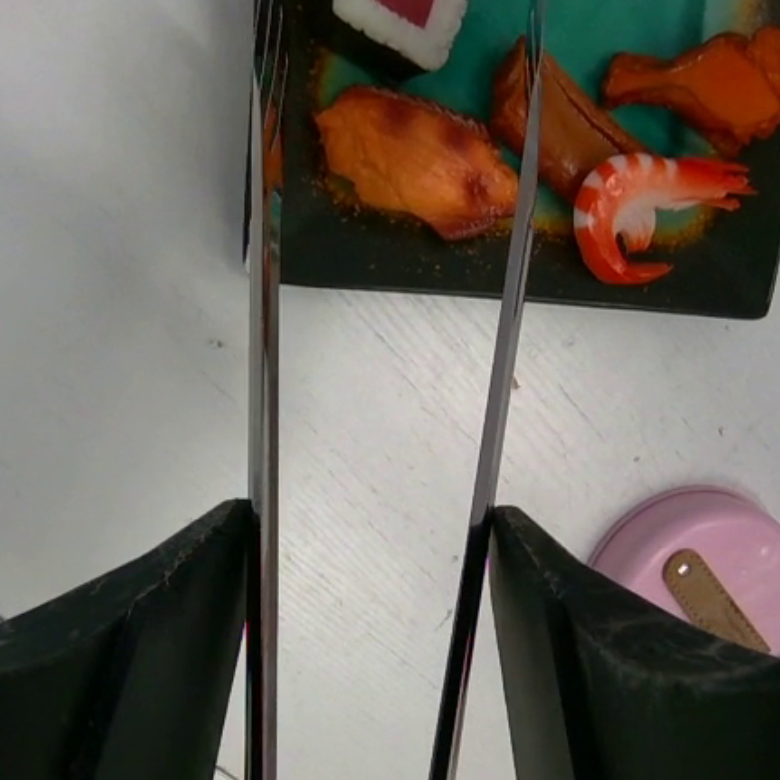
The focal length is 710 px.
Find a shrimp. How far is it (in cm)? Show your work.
Location: (623, 189)
Edge pixels: (586, 263), (698, 158)
Span in the image = sqrt((698 - 586)^2 + (263 - 158)^2) = 154 px
Real span ≈ 5.4 cm
Distance = focal length * real span / span in the image = 710 * 5.4 / 154 = 24.9 cm
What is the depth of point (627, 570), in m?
0.31
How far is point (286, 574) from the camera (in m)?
0.29
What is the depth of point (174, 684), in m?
0.10
